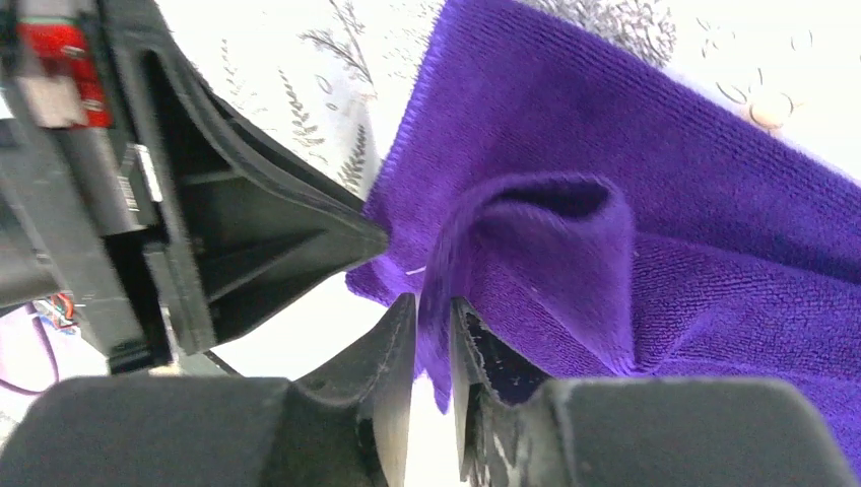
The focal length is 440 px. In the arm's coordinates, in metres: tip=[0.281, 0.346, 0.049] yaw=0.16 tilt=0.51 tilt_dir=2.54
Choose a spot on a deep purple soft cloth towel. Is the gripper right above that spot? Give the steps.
Deep purple soft cloth towel: at (641, 237)
Where the gripper would land: (452, 269)
Gap right in the image ≈ 0.062 m
Gap up in the image ≈ 0.019 m
Image right, in the arm's axes = (cos(yaw), sin(yaw)) = (cos(0.16), sin(0.16)) = (0.987, 0.159)
Image up, in the arm's axes = (-sin(yaw), cos(yaw)) = (-0.159, 0.987)
Move = gap right × image right + gap up × image up = 0.062 × (0.987, 0.159) + 0.019 × (-0.159, 0.987) = (0.058, 0.029) m
Goal = tip + move = (0.281, 0.346) + (0.058, 0.029) = (0.339, 0.375) m
Length of the move = √(0.058² + 0.029²) = 0.065 m
Lined up (within 0.02 m)? 0.065 ≥ 0.02, so no
